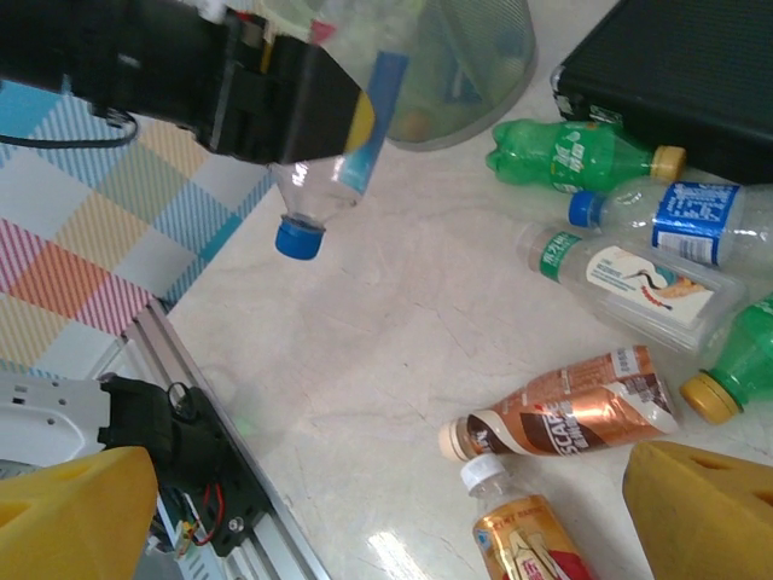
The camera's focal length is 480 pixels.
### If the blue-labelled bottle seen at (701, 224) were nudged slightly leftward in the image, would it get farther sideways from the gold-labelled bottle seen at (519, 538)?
No.

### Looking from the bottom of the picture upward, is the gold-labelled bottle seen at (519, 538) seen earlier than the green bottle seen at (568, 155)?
Yes.

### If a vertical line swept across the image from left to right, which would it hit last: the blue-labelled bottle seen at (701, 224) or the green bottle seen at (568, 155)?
The blue-labelled bottle.

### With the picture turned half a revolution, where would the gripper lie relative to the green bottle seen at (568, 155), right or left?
Right.

